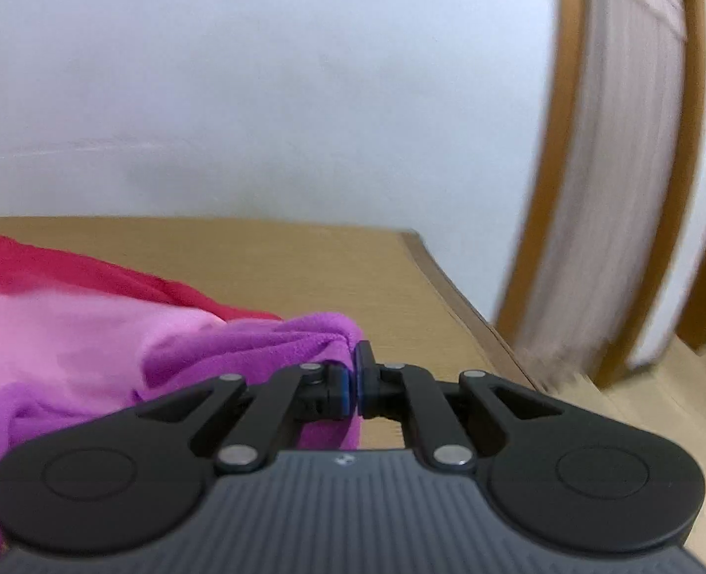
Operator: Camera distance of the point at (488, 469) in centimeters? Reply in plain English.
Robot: As far as I can tell, the point at (488, 469) is 5.5 centimetres from the camera.
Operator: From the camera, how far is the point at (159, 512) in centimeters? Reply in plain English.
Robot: The z-distance from the camera to the point at (159, 512) is 4.2 centimetres.
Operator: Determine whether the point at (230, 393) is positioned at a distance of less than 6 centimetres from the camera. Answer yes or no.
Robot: no
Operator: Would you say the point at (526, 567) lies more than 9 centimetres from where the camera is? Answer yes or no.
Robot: no
